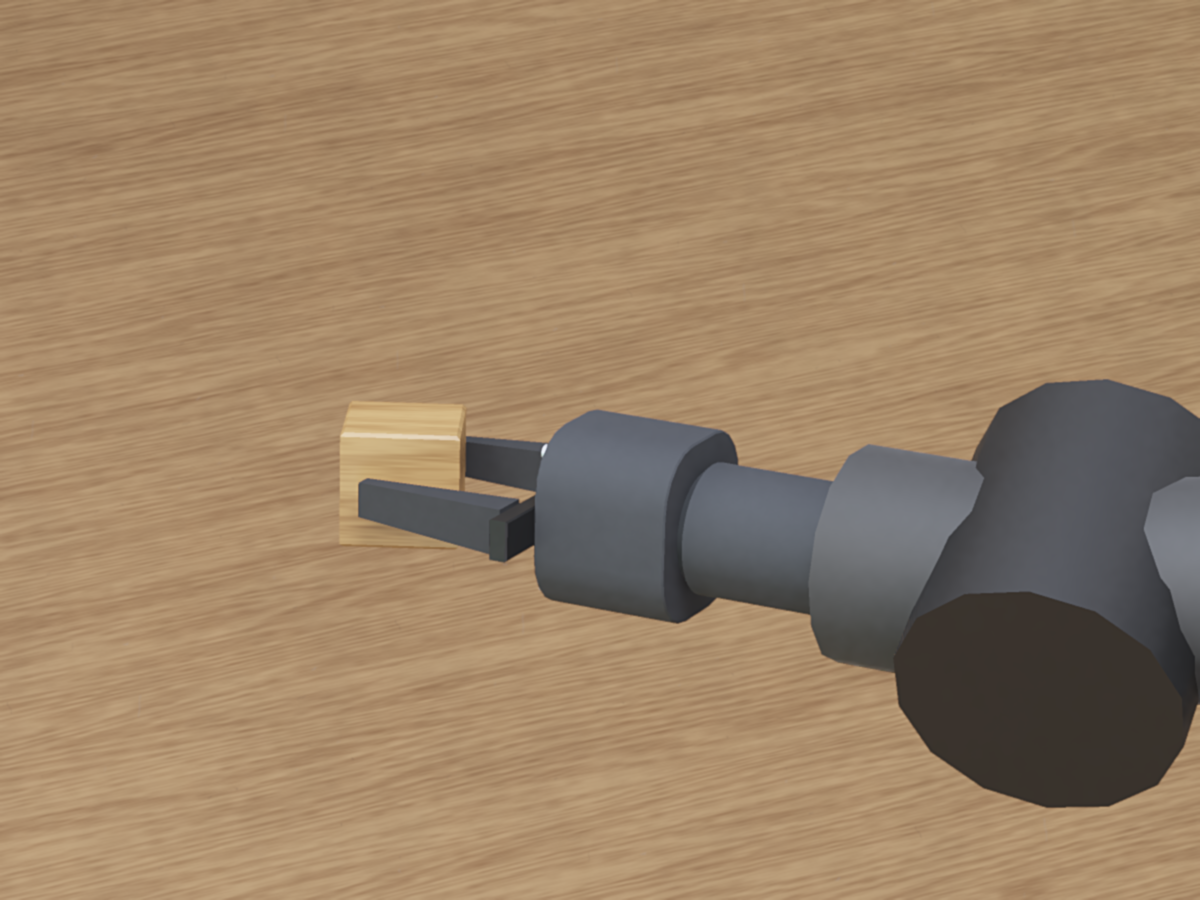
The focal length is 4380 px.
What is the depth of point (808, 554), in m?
1.27
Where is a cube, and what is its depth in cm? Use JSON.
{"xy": [398, 457], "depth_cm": 133.3}
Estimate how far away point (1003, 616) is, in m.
1.21
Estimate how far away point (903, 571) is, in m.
1.25
